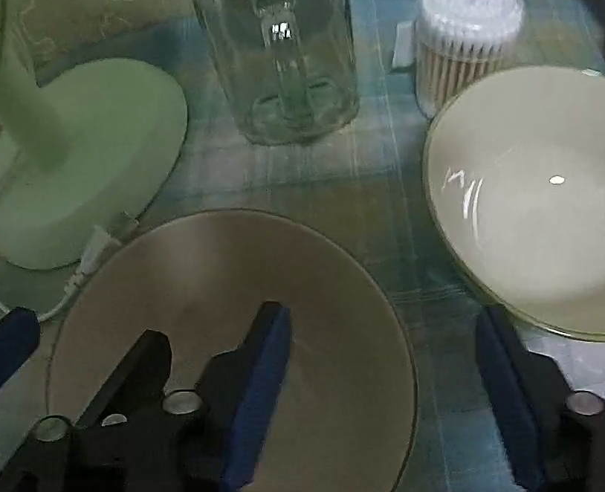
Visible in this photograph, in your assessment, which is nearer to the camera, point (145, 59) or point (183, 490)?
point (183, 490)

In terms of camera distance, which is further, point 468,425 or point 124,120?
point 124,120

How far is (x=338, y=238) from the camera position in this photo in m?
0.23

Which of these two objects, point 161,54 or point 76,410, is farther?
point 161,54

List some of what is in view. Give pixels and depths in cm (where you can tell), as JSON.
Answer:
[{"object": "clear glass jar", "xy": [274, 24]}, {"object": "cream bowl", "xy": [571, 201], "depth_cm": 18.8}]

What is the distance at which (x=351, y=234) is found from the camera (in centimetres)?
23.0

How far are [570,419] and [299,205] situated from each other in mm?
191

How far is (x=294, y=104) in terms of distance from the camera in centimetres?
22.7

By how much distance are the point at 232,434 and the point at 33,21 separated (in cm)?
40.1

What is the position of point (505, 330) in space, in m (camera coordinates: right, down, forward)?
(0.046, 0.020, 0.097)

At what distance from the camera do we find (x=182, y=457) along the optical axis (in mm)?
72

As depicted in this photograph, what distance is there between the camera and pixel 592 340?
0.385 ft

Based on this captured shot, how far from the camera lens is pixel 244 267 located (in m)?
0.17

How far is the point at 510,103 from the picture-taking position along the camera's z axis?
175 millimetres

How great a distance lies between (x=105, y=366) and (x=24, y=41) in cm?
34.2

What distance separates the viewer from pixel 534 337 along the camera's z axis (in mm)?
187

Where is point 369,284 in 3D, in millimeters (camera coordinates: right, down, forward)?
(20, 12, 140)

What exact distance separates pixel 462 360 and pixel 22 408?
0.24 m
